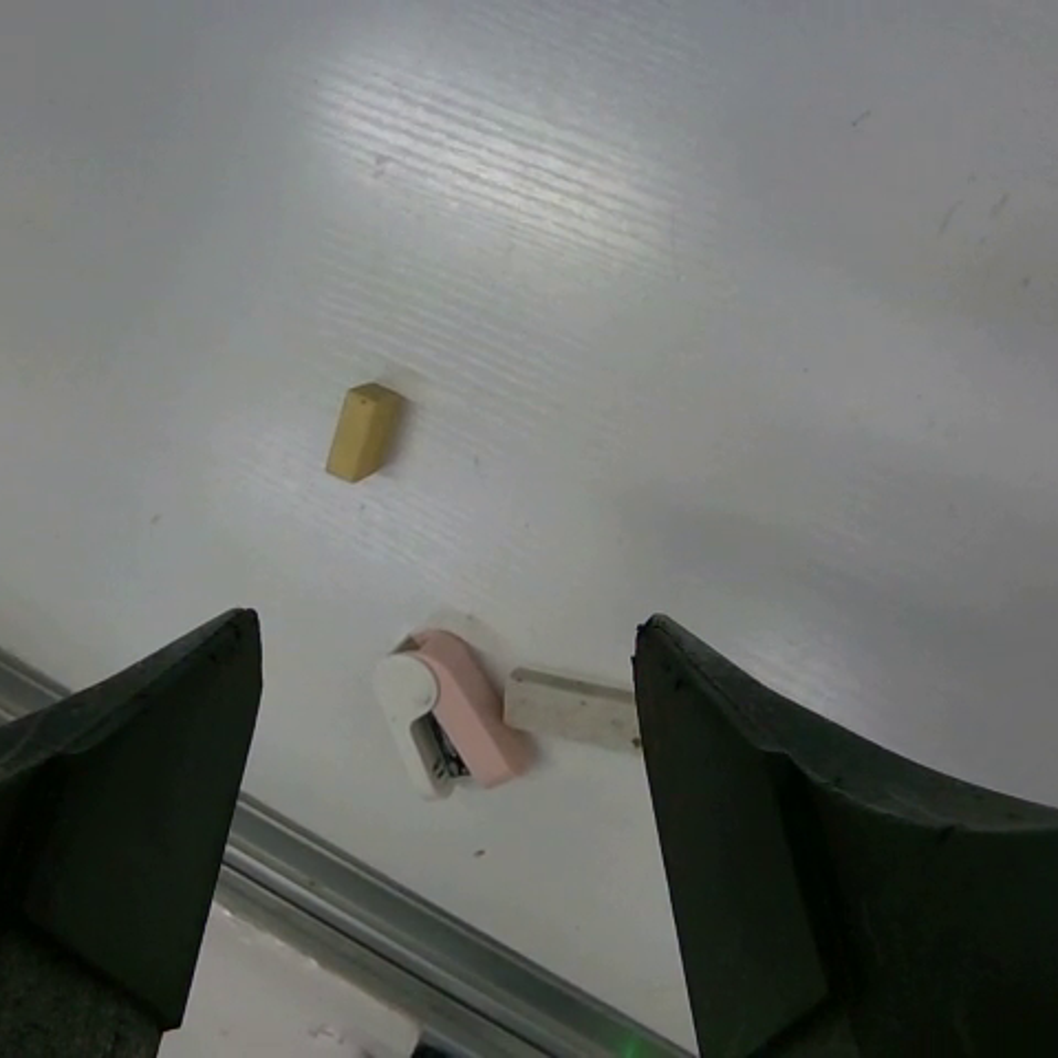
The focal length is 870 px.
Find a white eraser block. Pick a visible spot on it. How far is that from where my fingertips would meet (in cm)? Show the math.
Where the fingertips would meet: pixel (443, 634), depth ≈ 14.9 cm
White eraser block: pixel (543, 704), depth ≈ 32.4 cm
Ahead = object depth - fingertip depth = 32.4 - 14.9 = 17.5 cm
Right of the fingertips ≈ 3.0 cm
Down from the fingertips ≈ 4.9 cm
Straight-line distance = √(ahead² + right² + down²) = √(17.5² + 3.0² + 4.9²) = 18.4 cm
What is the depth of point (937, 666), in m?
0.28
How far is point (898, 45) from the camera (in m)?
0.24
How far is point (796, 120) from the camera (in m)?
0.26
